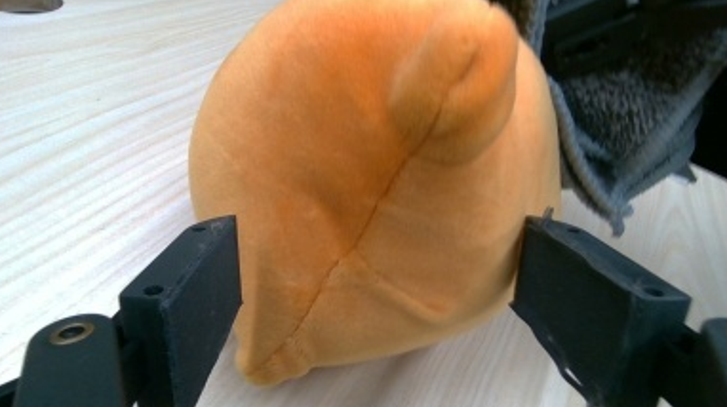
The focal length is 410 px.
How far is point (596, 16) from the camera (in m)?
0.124
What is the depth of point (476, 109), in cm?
8.5
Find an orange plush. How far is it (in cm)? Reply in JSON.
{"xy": [373, 143], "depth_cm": 9.3}
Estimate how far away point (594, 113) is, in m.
0.141
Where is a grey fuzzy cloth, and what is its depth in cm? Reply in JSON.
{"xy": [628, 105], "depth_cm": 13.5}
